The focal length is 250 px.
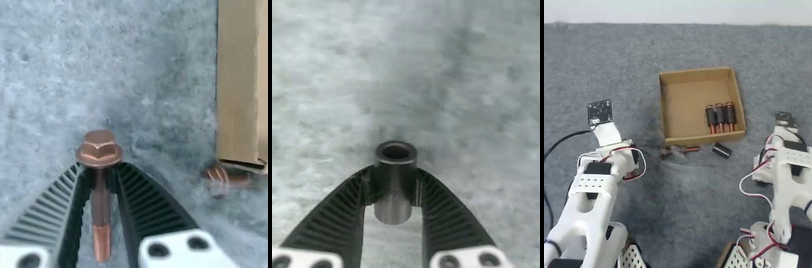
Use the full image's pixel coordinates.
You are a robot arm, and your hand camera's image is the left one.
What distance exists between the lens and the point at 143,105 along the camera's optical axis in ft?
0.504

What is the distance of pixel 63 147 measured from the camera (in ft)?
0.467

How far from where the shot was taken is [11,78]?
5.58 inches

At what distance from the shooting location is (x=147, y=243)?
7.6 cm

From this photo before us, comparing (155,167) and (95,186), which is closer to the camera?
(95,186)

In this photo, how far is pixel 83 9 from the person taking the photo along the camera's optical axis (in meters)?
0.153

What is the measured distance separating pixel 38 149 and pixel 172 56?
0.099 meters

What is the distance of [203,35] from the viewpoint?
165 millimetres

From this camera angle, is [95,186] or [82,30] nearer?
[95,186]

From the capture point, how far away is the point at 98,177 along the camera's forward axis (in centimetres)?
11.4

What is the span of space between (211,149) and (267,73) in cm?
6.4

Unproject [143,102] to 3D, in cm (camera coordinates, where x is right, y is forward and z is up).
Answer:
(0.6, 15.4, 1.9)

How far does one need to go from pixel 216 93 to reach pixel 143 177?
84mm

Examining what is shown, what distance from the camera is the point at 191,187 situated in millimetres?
153

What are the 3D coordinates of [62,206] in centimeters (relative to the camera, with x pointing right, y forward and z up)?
(-2.7, 9.2, -2.7)

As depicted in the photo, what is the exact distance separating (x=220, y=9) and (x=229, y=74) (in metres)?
0.047
